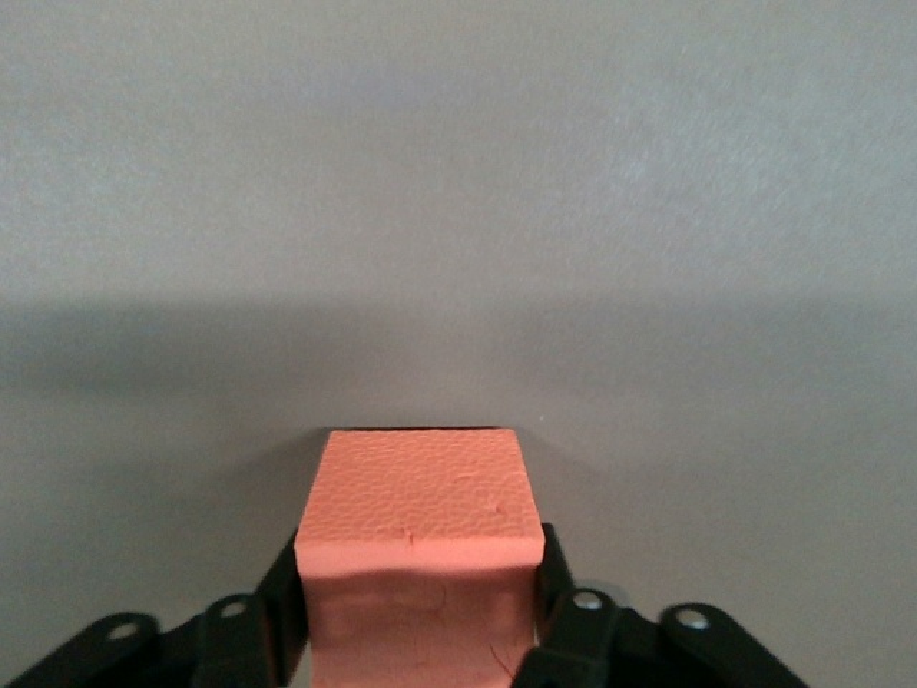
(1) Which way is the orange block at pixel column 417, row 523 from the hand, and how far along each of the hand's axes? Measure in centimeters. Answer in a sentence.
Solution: To touch the orange block at pixel column 417, row 523, the robot must shift its gripper 0.1 cm left, 1.8 cm up and 2.4 cm back.
